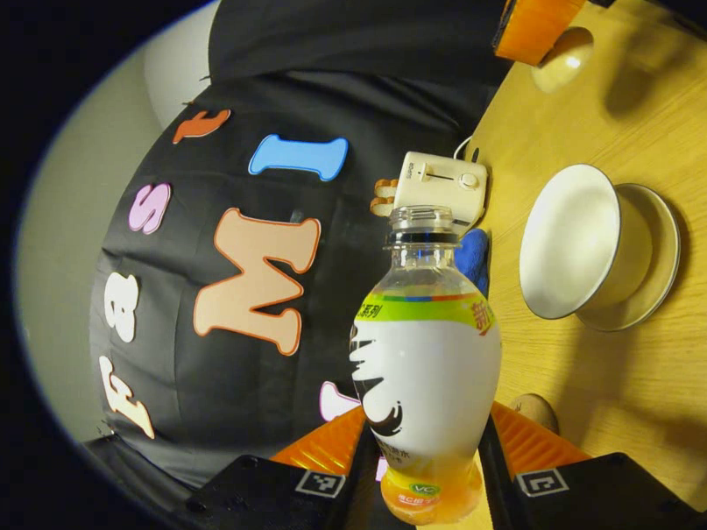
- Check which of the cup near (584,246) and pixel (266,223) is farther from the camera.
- Pixel (266,223)
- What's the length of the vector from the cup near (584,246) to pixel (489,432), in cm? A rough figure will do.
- 14 centimeters
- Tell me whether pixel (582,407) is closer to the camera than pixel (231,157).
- Yes
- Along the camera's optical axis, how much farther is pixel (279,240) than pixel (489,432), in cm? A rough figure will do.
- 66 centimeters
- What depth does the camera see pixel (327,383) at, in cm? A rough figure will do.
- 66 centimeters
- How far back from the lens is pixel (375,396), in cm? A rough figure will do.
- 9 centimeters
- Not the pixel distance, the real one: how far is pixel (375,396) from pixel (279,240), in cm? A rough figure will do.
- 71 centimeters
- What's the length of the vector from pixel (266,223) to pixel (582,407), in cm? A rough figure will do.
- 80 centimeters
